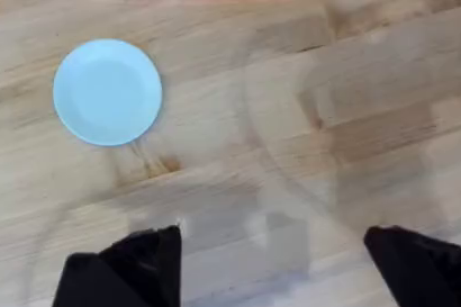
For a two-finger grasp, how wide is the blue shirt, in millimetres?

Not in view

Give the pixel coordinates of the blue plate.

[107, 92]

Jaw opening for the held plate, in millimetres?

Not visible

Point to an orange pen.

Not in the image

